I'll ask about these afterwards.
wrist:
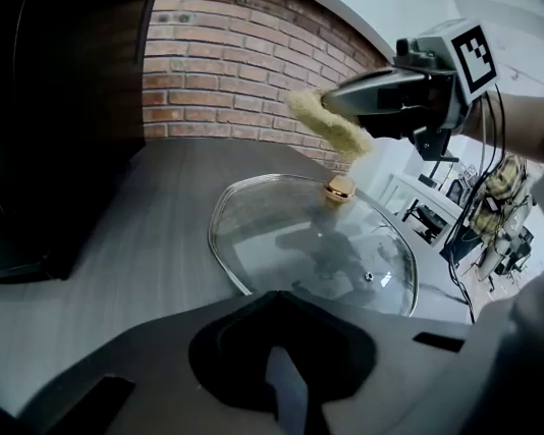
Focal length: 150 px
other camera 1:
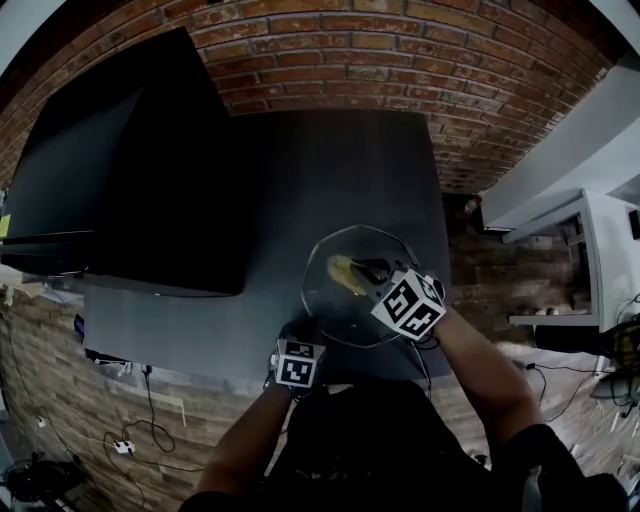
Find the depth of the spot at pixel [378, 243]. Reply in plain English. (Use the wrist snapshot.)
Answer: The depth is 20.7cm.
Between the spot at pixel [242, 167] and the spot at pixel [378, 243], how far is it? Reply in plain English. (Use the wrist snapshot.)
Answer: The distance is about 31.2cm.
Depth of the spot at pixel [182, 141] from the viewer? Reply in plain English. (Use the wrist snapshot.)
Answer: It's about 46.3cm away.
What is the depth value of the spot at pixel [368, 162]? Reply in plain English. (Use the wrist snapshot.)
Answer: Estimated at 87.3cm.
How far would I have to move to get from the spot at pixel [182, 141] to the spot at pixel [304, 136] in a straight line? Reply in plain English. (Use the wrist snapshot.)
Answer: About 55.1cm apart.
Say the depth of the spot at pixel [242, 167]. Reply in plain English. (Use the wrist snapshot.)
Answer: I'd say 34.3cm.
